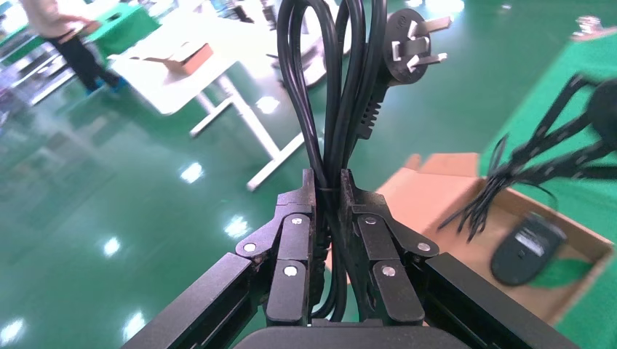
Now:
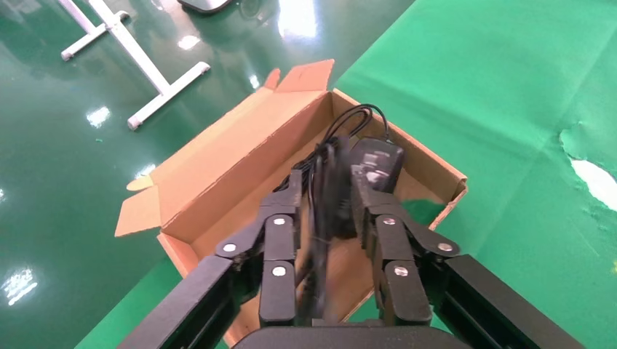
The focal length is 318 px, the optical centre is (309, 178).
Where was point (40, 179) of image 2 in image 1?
[181, 234]
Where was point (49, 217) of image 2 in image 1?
[190, 267]
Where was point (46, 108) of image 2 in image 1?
[182, 177]
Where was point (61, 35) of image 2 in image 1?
[189, 117]
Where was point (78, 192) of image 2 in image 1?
[211, 245]
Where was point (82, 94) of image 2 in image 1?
[208, 163]
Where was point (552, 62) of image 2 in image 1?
out of view
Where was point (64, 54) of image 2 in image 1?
[191, 132]
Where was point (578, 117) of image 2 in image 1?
out of view
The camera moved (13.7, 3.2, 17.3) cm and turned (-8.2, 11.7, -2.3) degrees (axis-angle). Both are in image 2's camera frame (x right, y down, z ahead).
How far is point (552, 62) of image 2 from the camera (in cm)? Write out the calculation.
Match in image 1: out of view, so can't triangulate
Estimated depth: about 37.7 cm
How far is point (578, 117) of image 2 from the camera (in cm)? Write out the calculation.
Match in image 1: out of view, so can't triangulate
Estimated depth: about 33.8 cm
